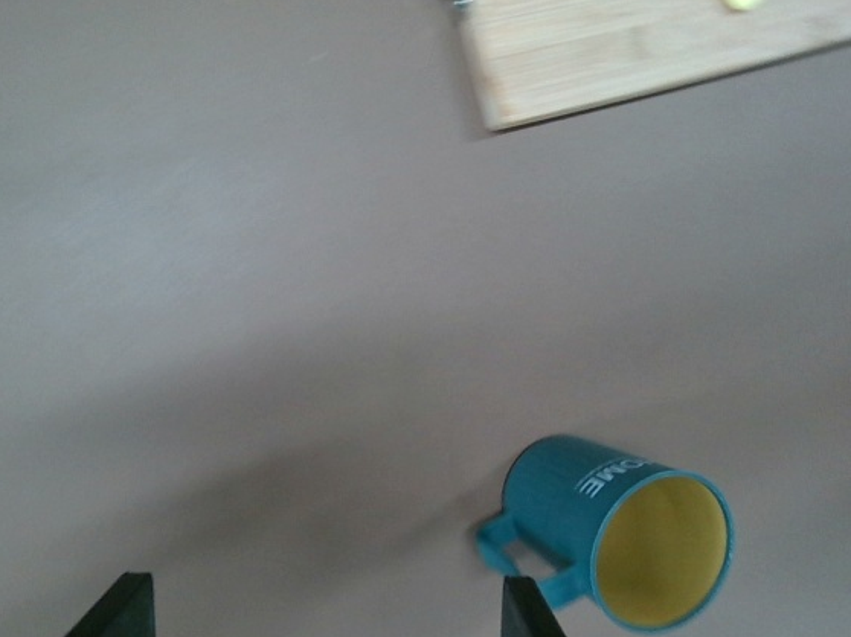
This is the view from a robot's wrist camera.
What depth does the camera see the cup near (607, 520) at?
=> Close to 0.278 metres.
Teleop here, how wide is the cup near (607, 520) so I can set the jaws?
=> 0.074 metres, roughly.
